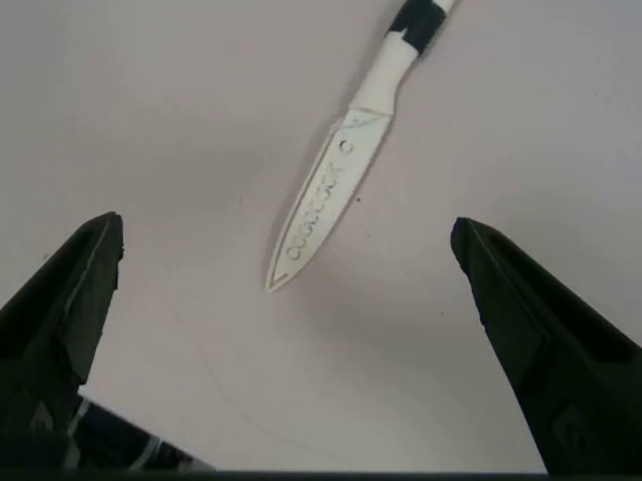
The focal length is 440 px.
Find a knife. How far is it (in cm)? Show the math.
Pixel: (356, 134)
Opposite edges: (330, 129), (374, 152)
Size in the image = √((374 − 330)² + (152 − 129)²) = 50 px
Actual size ≈ 2.7 cm
Depth = focal length × actual size ÷ size in the image = 440 × 2.7 ÷ 50 = 23.8 cm
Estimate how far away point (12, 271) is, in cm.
24.8
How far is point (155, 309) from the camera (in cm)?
24.1
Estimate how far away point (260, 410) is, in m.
0.231
